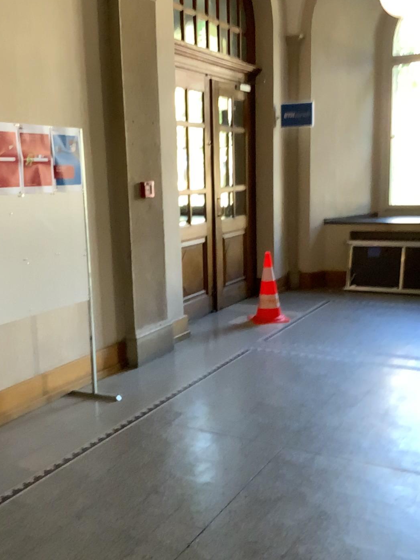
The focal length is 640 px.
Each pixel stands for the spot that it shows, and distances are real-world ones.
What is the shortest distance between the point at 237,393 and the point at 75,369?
1.27m

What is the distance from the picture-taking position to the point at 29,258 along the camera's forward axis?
4077mm

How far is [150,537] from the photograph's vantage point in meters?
2.87

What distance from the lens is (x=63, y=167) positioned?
433cm

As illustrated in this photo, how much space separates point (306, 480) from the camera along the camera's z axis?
3.39m

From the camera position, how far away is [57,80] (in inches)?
181

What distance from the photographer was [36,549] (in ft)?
9.13

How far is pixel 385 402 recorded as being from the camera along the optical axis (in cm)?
452

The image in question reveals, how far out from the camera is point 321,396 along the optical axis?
464cm

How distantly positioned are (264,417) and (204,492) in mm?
1072

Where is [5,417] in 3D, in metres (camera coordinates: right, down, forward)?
(-1.37, 0.92, 4.28)

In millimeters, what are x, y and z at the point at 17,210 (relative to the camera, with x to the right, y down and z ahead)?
(-1187, -435, 3950)

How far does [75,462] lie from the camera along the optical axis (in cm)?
365

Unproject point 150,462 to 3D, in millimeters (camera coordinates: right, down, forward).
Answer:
(-338, 1036, 3643)
